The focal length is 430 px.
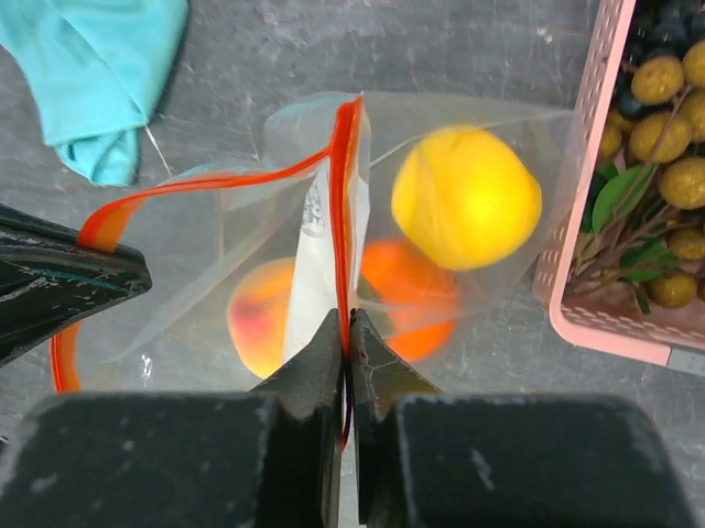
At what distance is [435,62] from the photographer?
12.41 inches

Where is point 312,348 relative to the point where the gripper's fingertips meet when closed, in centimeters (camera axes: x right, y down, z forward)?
(-0.8, 0.3, -4.5)

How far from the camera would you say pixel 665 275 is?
276 millimetres

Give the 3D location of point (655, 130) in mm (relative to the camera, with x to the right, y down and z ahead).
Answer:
(163, -73, 229)

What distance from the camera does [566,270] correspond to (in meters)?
0.232

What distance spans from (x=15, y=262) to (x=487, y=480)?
5.79 inches

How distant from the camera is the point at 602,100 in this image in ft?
0.734

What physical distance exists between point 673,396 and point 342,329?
30.5cm

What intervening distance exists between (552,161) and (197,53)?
287mm

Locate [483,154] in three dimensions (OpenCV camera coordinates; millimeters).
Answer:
(73, -62, 240)

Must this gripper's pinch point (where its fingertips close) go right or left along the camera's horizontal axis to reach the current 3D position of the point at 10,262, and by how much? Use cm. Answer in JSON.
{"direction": "left", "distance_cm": 9.9}

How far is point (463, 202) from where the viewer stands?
0.240 meters

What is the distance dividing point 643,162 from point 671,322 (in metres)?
0.120

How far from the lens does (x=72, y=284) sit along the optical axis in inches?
5.64

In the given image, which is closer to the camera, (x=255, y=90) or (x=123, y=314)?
(x=255, y=90)

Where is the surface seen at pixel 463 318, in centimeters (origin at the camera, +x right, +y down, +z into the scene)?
(8.3, 4.0, 32.3)

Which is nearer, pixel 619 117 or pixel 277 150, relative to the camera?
pixel 619 117

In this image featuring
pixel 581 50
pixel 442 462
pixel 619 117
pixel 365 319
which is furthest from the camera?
pixel 581 50

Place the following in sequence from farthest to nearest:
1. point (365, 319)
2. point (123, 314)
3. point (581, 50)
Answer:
point (123, 314) → point (581, 50) → point (365, 319)

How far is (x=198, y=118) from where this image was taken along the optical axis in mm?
348

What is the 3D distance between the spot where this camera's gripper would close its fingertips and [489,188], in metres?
0.130

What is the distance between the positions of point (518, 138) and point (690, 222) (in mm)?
118

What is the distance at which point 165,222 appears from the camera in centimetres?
35.9

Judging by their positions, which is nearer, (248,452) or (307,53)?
(248,452)

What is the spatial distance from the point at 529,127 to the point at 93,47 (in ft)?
1.104

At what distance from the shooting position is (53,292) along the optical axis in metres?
0.141

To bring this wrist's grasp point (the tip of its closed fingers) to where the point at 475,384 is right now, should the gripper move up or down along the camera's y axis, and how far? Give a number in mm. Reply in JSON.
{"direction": "down", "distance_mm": 74}
